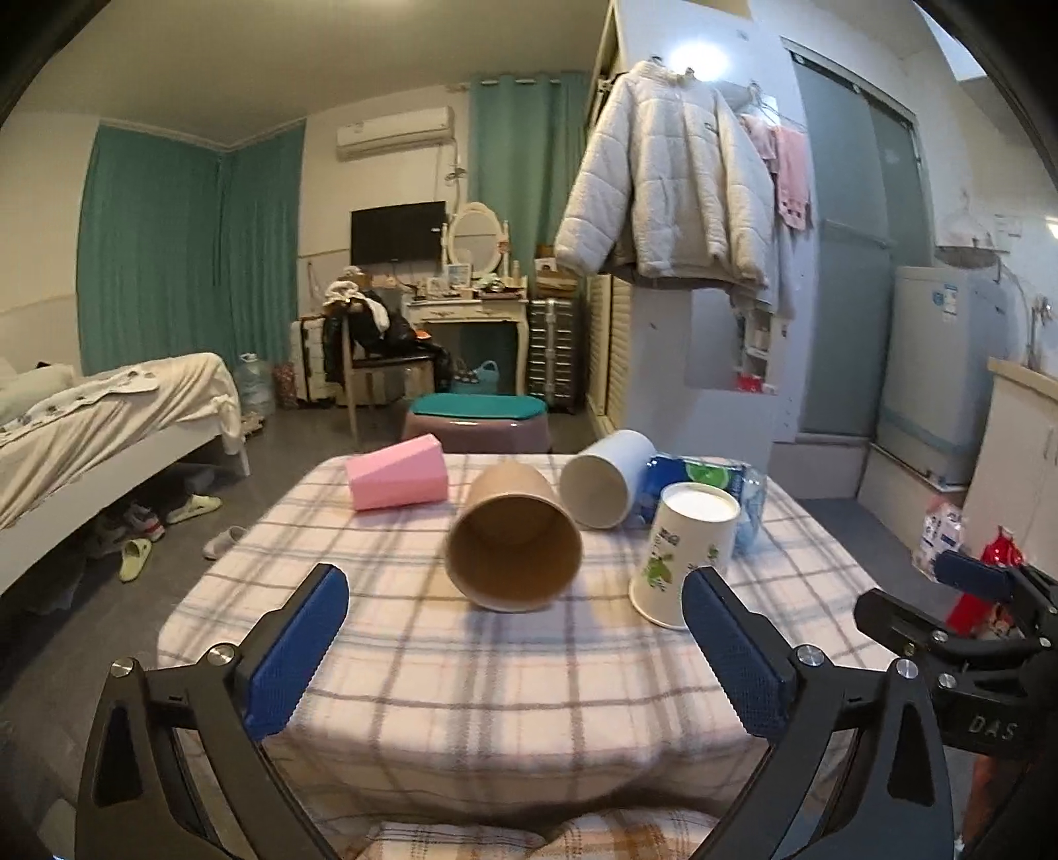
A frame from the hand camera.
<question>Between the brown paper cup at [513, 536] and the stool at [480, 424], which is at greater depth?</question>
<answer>the stool</answer>
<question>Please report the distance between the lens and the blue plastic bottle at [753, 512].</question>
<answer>30.1 cm</answer>
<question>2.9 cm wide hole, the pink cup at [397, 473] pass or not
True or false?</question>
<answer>false</answer>
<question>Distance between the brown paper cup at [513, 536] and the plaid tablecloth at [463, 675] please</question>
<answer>13.5 cm</answer>
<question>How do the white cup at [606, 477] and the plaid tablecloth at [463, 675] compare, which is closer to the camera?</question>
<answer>the plaid tablecloth</answer>
